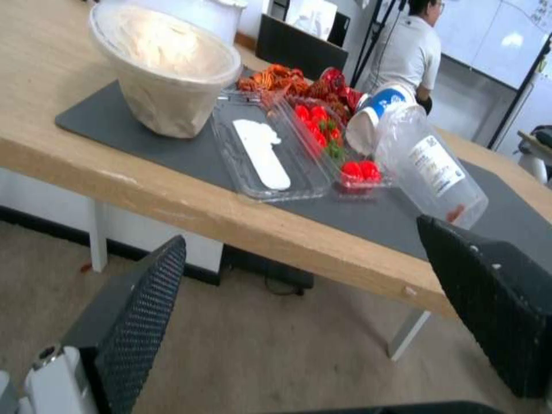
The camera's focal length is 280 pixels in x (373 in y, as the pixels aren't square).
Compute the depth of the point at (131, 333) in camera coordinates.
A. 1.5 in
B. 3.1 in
B
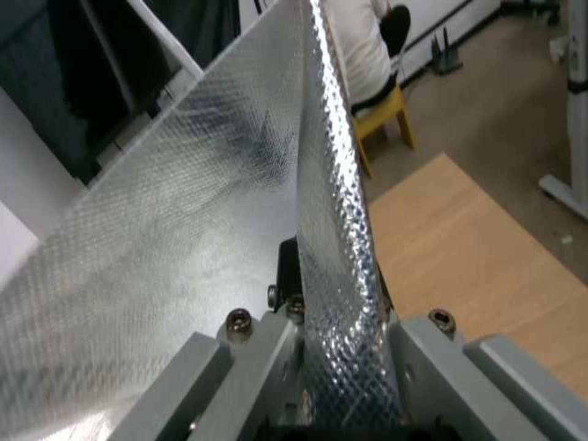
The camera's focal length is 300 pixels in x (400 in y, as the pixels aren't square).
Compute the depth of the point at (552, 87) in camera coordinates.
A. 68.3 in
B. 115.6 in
A
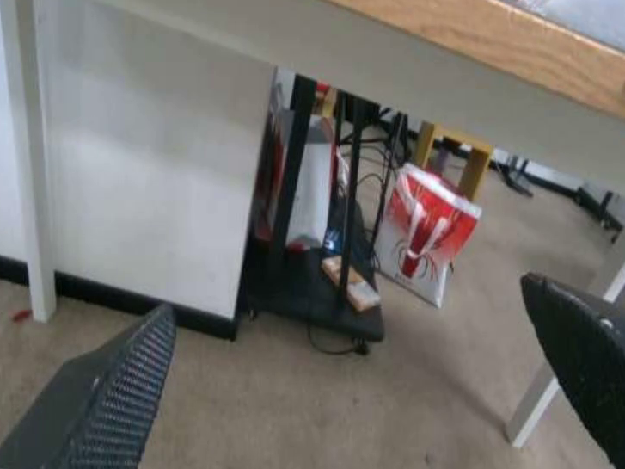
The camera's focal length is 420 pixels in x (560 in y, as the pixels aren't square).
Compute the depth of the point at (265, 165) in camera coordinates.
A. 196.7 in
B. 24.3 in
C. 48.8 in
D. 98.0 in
C
